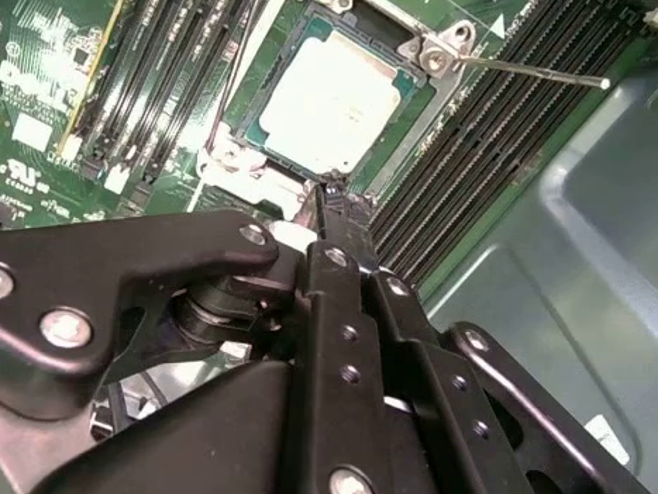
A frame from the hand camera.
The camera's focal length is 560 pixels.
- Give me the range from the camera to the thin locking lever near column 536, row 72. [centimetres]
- 16.4 centimeters.
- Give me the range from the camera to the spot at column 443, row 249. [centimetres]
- 25.0 centimeters.
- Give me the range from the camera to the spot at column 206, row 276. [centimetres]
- 10.4 centimeters.
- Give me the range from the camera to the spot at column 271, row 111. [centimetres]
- 20.6 centimeters.
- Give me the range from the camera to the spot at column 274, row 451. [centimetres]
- 7.3 centimeters.
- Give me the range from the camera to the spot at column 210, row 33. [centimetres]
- 19.6 centimeters.
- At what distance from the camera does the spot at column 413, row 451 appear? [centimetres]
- 8.8 centimeters.
